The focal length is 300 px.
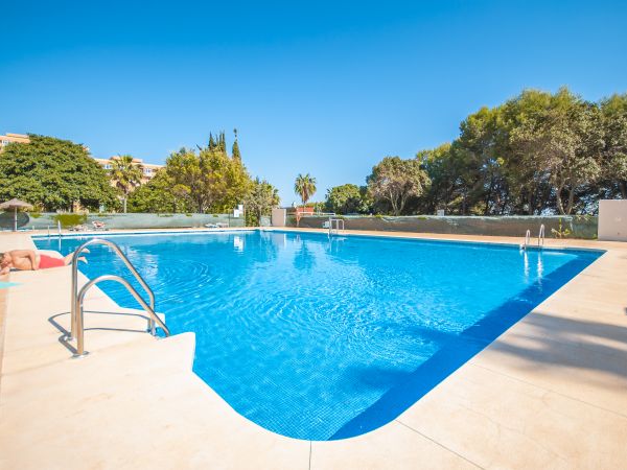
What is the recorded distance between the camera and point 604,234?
13.0 m

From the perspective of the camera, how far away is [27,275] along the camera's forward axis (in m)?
6.16

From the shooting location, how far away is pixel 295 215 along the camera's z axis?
2880cm

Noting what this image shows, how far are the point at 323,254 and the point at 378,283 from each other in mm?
5218

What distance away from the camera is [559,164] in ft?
57.8

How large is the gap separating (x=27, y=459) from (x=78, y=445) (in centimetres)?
20

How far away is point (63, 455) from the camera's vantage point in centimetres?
152

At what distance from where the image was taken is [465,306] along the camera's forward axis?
5.43 metres

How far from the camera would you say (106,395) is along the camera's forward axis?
204cm

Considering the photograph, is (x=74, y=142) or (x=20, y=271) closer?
(x=20, y=271)

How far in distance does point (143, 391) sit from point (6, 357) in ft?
5.17

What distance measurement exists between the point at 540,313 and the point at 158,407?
4.19 meters

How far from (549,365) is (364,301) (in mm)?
3599

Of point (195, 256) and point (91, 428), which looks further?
point (195, 256)

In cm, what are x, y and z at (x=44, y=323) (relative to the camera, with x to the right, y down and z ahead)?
(-309, 102, 349)

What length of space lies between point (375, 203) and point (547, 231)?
822 inches

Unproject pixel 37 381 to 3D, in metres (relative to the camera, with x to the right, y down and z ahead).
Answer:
(-2.03, 1.08, 2.24)

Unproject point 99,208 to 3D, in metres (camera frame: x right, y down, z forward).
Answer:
(-21.76, -2.71, 30.76)

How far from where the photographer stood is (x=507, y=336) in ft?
9.69

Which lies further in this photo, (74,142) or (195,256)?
(74,142)

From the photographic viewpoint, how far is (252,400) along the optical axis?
2917 mm

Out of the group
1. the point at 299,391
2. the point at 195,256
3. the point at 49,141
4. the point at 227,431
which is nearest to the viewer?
the point at 227,431

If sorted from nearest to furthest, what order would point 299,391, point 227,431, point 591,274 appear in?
point 227,431 < point 299,391 < point 591,274
